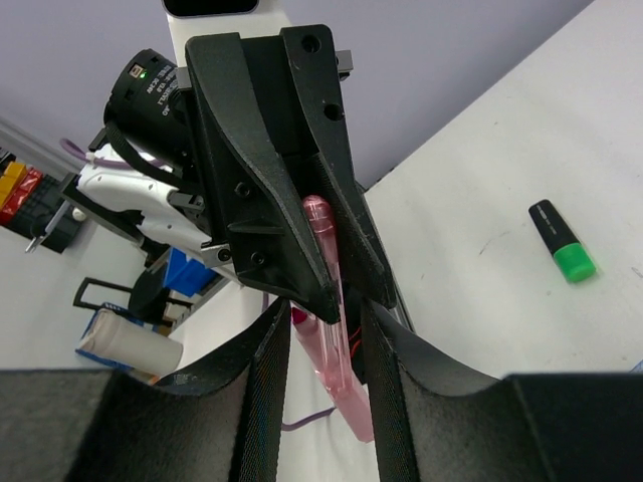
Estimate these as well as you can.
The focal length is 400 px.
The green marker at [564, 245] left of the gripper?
No.

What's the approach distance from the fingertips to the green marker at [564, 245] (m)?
0.164 m more.

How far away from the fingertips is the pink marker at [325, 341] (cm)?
That's about 1.7 cm.

